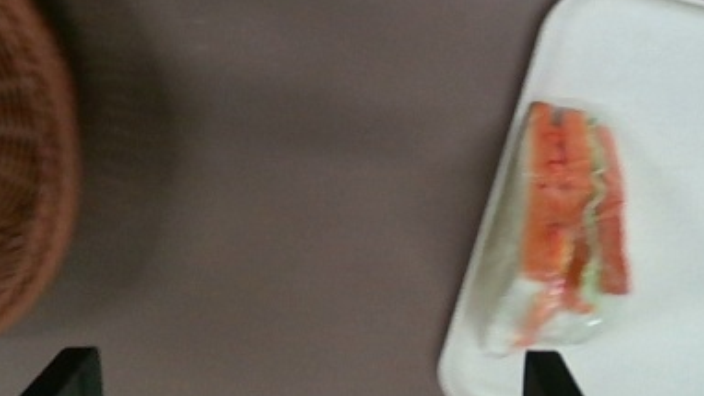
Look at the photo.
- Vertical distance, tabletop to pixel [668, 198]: 0 millimeters
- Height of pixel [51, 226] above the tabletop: 60 millimeters
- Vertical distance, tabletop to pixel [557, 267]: 98 millimeters
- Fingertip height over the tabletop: 233 millimeters
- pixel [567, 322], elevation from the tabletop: 103 millimeters
